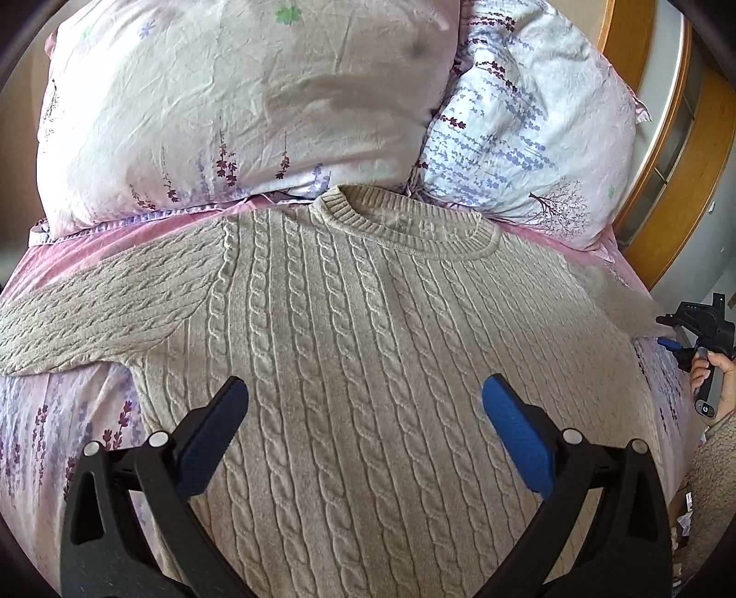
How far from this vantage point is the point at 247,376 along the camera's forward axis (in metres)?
0.158

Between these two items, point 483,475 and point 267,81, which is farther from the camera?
point 267,81

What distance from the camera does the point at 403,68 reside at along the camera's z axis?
0.205 meters

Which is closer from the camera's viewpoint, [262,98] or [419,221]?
[262,98]

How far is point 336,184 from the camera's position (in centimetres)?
27.1

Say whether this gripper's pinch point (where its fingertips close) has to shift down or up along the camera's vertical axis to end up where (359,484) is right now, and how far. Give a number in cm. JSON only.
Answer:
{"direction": "down", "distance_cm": 6.5}

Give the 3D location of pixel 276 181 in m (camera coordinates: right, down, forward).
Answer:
(-0.092, -0.122, 0.263)

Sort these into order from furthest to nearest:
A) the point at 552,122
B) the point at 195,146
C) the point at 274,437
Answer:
the point at 552,122
the point at 195,146
the point at 274,437

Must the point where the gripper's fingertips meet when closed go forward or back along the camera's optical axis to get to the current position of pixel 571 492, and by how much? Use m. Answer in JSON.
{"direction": "back", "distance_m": 0.090}

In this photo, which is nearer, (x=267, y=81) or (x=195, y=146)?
(x=267, y=81)

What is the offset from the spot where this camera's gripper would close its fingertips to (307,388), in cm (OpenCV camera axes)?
(-3.6, 1.8, 3.2)

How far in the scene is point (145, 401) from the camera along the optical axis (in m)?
0.126

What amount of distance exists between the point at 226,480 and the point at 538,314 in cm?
29.7

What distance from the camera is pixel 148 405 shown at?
12.5cm

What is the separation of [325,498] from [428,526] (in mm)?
61

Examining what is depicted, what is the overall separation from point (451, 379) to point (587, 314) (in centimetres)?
22.4

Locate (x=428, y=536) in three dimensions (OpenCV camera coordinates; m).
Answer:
(0.035, 0.132, 0.115)

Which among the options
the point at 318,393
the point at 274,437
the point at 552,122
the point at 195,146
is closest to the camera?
the point at 274,437

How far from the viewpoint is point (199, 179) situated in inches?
8.65

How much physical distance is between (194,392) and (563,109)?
1.566 feet

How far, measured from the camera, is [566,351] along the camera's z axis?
0.224 m

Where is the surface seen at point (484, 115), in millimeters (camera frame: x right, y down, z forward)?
(131, -205, 245)

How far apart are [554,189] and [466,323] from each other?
0.819 ft

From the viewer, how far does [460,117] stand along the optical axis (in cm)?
25.5

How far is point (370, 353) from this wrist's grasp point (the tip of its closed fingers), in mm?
59

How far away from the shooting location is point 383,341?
0.199 meters

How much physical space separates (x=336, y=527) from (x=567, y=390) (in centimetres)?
21.4
